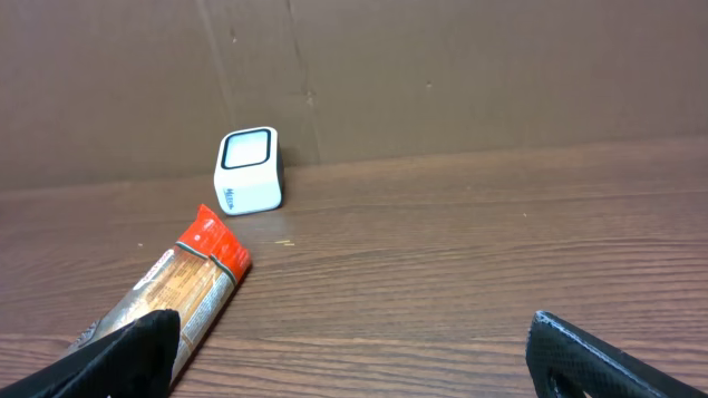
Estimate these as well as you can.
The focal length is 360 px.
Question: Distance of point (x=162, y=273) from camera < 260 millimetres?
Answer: no

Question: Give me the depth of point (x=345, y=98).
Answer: 23.2 inches

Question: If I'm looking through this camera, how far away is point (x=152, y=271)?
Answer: 12.9 inches

